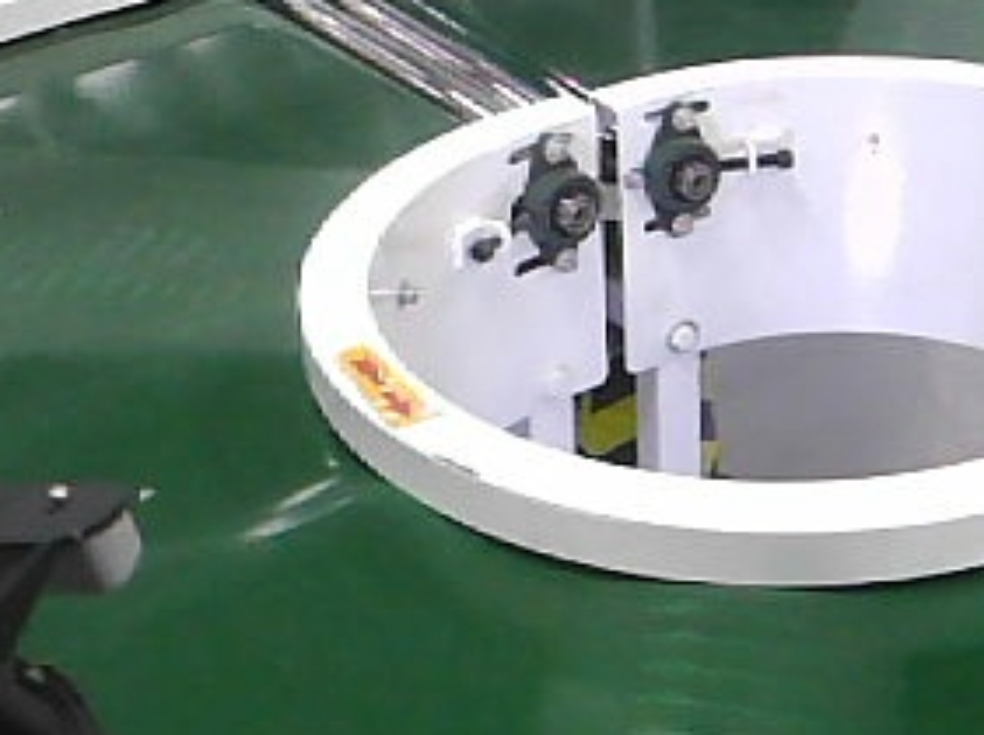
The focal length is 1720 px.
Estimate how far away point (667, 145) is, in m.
1.30
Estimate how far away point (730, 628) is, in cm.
79.5
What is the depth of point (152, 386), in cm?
99.4
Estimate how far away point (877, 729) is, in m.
0.74
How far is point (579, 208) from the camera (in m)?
1.23
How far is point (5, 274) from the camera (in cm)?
112.5
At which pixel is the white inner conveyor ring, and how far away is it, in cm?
(765, 320), 140.5 cm
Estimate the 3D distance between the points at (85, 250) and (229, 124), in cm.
20.4
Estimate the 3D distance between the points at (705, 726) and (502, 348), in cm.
55.7
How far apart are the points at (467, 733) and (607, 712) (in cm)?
6.1
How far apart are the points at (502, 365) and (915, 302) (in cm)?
34.5
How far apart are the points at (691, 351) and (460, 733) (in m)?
0.66
